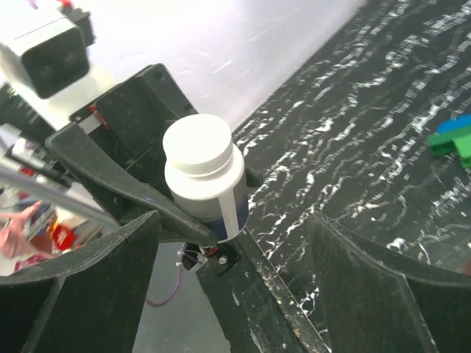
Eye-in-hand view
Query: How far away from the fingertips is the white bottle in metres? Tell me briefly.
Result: Distance from the fingertips to the white bottle: 0.031 m.
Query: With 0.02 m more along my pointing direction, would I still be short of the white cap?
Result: yep
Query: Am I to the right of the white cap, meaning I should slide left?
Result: yep
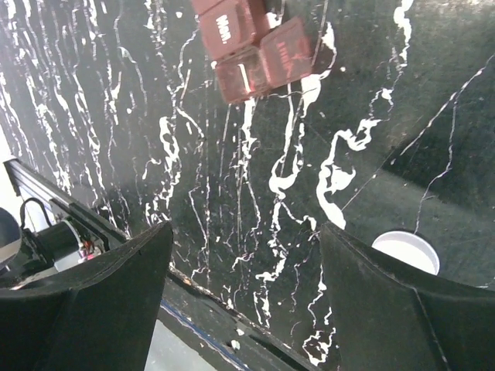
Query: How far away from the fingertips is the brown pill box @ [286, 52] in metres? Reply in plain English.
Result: Distance from the fingertips to the brown pill box @ [286, 52]: 0.094 m.
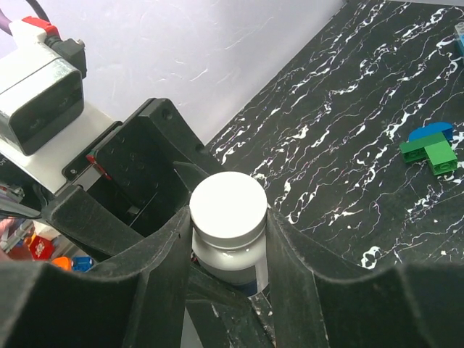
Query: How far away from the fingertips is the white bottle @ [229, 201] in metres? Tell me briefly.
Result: Distance from the fingertips to the white bottle: 0.011 m.
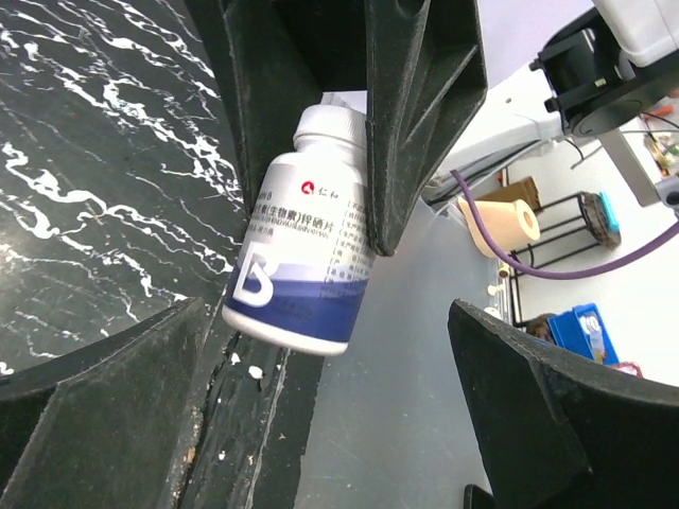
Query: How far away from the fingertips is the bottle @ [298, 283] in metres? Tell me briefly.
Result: Distance from the fingertips to the bottle @ [298, 283]: 0.017 m.
